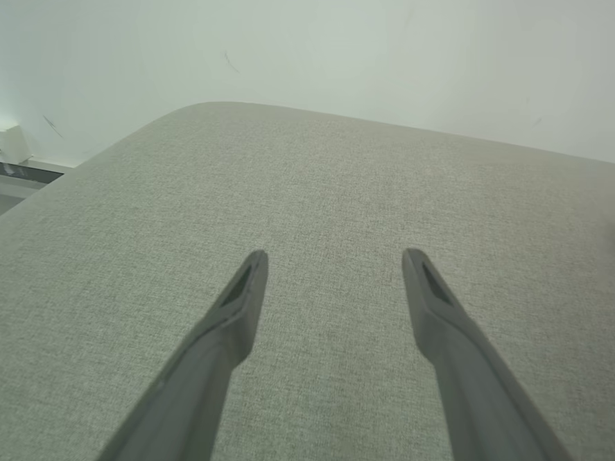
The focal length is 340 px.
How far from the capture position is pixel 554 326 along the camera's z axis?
196 mm

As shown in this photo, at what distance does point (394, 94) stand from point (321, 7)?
0.185m

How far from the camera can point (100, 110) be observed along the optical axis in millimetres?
754

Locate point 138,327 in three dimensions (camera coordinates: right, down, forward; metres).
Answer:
(-0.099, 0.057, 0.198)

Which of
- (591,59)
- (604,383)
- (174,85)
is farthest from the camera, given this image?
(174,85)

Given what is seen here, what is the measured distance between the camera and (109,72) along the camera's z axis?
70.1 cm

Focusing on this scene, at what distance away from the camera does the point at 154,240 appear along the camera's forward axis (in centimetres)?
25.1

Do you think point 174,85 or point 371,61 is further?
point 174,85

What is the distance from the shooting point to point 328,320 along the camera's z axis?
0.201 metres

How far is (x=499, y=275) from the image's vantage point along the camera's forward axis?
224 mm

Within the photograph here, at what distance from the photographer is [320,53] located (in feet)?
1.969

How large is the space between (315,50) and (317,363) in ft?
1.864

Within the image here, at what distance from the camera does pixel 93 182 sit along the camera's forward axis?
31.9 cm

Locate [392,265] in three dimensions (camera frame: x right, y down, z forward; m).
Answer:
(0.059, 0.025, 0.230)

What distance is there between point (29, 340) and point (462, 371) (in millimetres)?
231

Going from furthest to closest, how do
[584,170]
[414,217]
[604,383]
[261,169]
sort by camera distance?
[584,170] → [261,169] → [414,217] → [604,383]

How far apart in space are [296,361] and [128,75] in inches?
28.60

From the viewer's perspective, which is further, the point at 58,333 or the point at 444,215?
the point at 444,215

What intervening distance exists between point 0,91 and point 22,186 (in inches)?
8.44

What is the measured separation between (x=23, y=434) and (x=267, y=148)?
29.4cm

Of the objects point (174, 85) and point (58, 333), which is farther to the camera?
point (174, 85)

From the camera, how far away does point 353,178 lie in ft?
1.022

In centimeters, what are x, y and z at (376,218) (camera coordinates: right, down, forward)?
(5.5, -1.0, 26.7)
